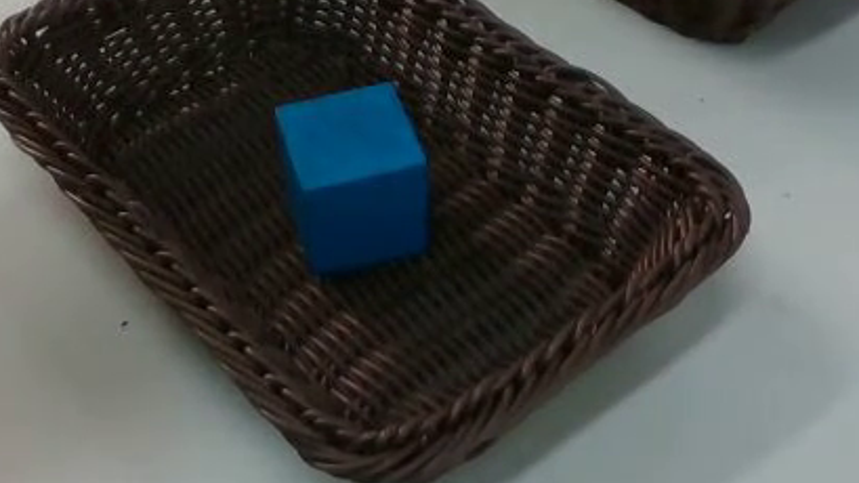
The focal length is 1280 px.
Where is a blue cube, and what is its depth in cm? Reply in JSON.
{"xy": [355, 158], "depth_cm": 48.2}
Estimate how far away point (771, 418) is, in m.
0.468
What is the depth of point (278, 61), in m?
0.607
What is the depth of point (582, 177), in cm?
50.6
